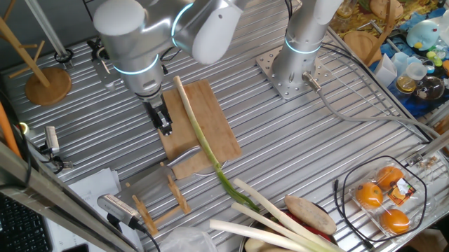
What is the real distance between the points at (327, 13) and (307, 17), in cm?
5.7
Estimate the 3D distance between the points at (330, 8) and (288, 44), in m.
0.203
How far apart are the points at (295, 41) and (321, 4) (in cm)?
18.3
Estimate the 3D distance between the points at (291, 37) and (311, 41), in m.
0.066
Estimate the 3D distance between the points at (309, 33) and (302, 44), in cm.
5.0
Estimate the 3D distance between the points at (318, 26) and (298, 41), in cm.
8.8
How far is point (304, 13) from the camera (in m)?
0.968
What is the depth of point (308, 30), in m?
1.002
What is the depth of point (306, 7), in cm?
94.2
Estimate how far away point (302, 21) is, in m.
0.991
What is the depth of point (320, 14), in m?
0.930
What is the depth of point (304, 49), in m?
1.074
